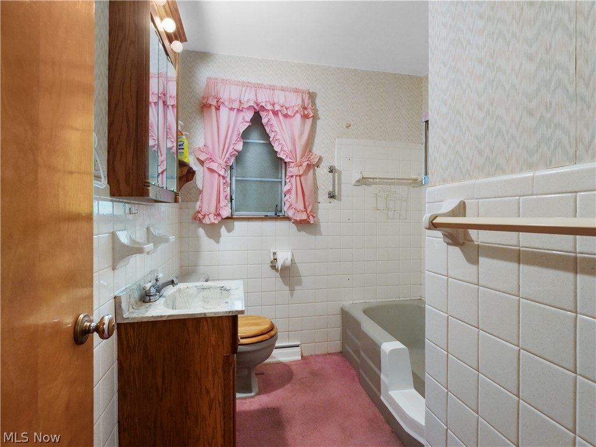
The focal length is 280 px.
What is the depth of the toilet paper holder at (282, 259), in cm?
216.6
